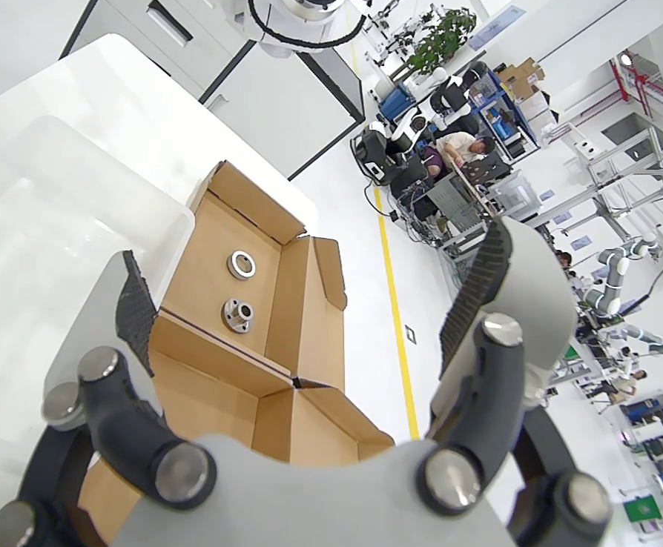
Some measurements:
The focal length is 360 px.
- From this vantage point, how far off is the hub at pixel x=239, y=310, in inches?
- 21 in
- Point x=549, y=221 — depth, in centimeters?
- 494 cm
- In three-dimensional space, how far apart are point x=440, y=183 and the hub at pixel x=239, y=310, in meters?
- 4.04 m
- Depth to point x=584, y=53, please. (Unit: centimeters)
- 408 cm
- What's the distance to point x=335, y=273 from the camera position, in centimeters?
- 78 cm
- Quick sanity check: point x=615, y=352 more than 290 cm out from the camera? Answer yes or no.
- Yes
